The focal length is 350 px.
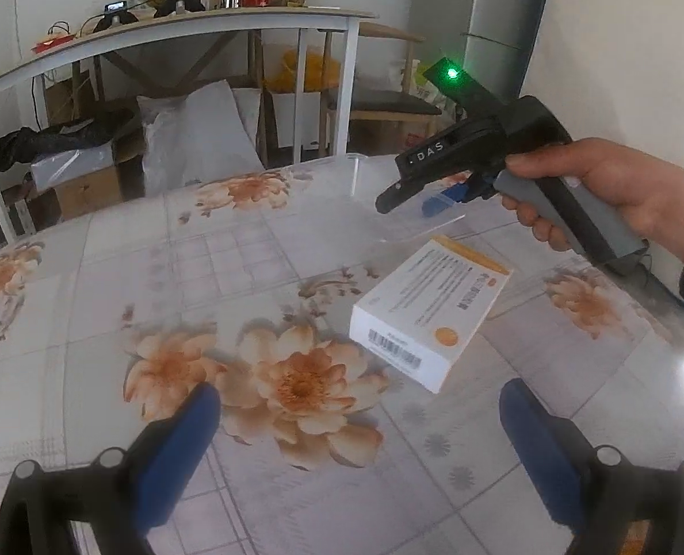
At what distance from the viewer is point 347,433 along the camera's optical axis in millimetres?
184

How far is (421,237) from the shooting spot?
34.7 cm

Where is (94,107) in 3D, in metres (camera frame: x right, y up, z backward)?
(-1.248, 0.853, -1.293)

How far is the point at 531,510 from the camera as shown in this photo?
0.473 ft

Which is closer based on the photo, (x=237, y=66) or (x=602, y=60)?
(x=602, y=60)

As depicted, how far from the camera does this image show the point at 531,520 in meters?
0.139

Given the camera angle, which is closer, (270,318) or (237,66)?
(270,318)

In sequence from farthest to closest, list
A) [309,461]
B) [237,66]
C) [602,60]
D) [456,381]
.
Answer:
[237,66] → [602,60] → [456,381] → [309,461]

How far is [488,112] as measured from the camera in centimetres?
22.5

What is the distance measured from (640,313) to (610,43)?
5.767 feet

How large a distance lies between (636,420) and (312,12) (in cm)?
98.1

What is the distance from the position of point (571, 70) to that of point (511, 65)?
0.434 meters

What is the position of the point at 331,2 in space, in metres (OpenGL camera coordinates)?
(-0.090, 1.669, -1.660)

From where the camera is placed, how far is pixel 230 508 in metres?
0.144

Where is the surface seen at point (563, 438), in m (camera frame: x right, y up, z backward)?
(0.059, -0.043, -0.073)

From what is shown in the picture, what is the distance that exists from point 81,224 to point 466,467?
0.441 metres

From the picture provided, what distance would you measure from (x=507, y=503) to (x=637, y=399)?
15.7 cm

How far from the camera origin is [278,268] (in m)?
0.293

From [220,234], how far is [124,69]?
1.654 meters

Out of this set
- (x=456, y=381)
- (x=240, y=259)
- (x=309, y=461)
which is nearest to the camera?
(x=309, y=461)

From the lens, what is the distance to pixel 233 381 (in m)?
0.205

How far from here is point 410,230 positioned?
356mm

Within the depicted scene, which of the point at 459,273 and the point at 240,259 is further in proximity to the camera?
the point at 240,259
